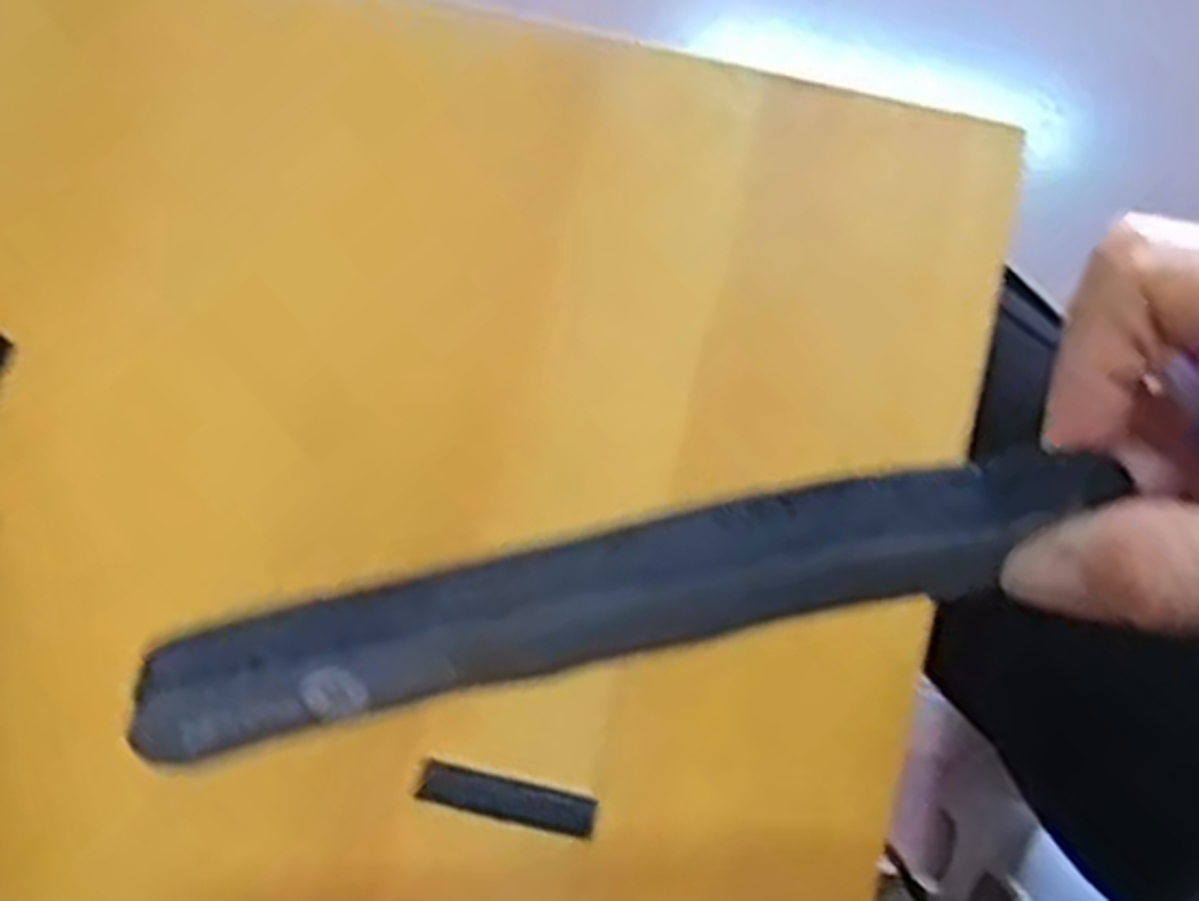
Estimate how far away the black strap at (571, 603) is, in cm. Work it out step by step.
Opposite edges: (135, 704), (1132, 483)
True size ~ 19.6 cm
Size in pixels = sqrt((1132 - 135)**2 + (704 - 483)**2) = 1021 px
Focal length ~ 1510 px
Depth = focal length * true size / size in pixels = 1510 * 19.6 / 1021 = 29.0 cm
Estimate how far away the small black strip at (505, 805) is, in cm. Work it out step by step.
Opposite edges: (419, 778), (596, 821)
True size ~ 4.6 cm
Size in pixels = sqrt((596 - 419)**2 + (821 - 778)**2) = 182 px
Depth = focal length * true size / size in pixels = 1510 * 4.6 / 182 = 38.2 cm
